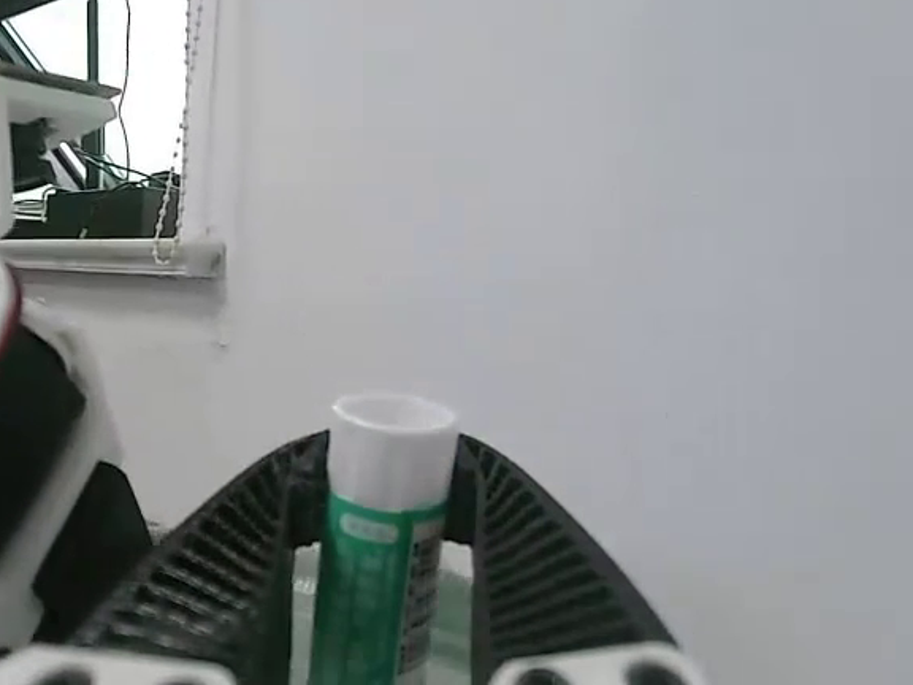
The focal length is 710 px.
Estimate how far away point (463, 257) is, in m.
0.475
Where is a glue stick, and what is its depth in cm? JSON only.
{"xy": [379, 551], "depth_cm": 11.2}
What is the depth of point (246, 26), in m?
0.585
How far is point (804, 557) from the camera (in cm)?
35.6
